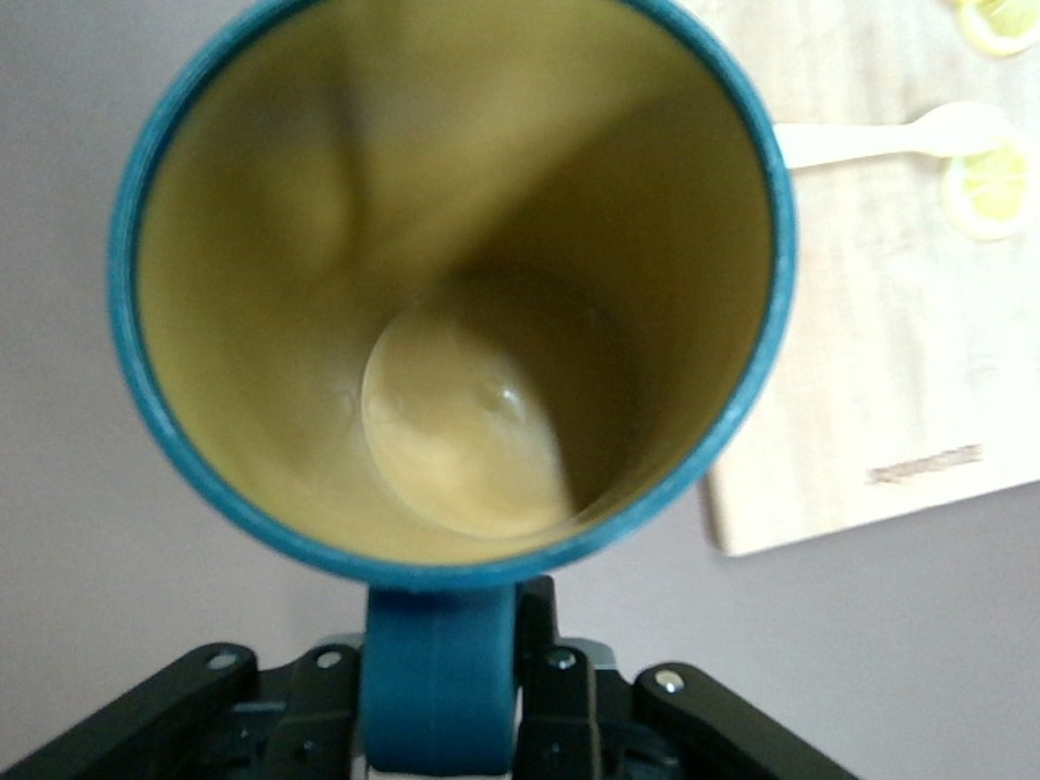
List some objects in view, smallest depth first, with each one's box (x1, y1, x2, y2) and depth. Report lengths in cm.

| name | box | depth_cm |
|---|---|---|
| white spoon | [774, 101, 1009, 169] | 32.8 |
| wooden cutting board | [687, 0, 1040, 554] | 33.4 |
| lemon slice | [942, 133, 1040, 240] | 33.7 |

